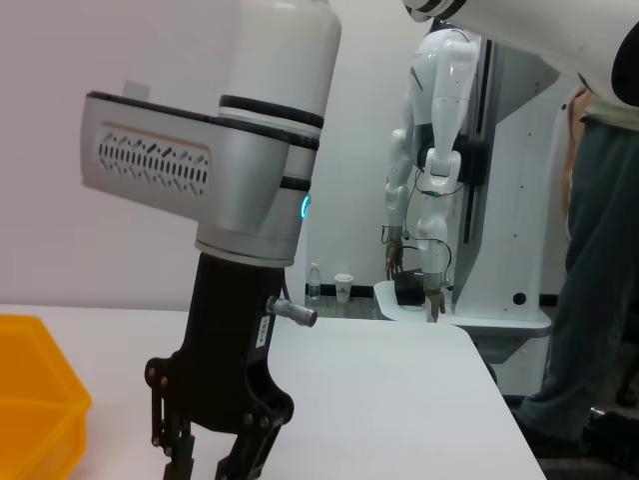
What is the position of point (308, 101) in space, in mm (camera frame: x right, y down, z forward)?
(-2, -71, 306)

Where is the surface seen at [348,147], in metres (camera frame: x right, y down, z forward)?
(0.159, -0.409, 2.615)

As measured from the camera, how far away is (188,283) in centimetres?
75.5

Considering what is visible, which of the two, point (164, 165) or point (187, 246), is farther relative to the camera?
point (187, 246)

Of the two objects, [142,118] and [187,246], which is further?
[187,246]

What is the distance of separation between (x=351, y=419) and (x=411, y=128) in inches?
67.00

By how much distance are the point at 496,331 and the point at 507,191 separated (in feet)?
1.486

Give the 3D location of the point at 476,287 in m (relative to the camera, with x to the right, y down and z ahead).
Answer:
(0.545, 0.149, 2.017)

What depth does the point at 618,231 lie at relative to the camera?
1459 millimetres

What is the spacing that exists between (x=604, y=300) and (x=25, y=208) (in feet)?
4.374

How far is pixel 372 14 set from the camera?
249.1 cm

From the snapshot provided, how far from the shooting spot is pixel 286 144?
0.296 metres

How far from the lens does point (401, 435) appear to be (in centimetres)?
50.8

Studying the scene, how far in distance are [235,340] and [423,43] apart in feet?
5.744

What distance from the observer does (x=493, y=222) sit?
1966mm

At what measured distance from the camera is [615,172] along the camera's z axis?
1.451m

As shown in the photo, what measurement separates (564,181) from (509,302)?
57.7cm

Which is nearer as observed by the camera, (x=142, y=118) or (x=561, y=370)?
(x=142, y=118)

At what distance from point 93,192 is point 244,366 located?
476mm

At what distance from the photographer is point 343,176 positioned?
2.652m

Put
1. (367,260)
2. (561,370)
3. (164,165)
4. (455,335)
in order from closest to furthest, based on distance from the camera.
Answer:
(164,165) → (455,335) → (561,370) → (367,260)

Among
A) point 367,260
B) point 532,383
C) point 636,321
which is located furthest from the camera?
point 367,260

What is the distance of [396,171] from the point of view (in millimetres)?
2256
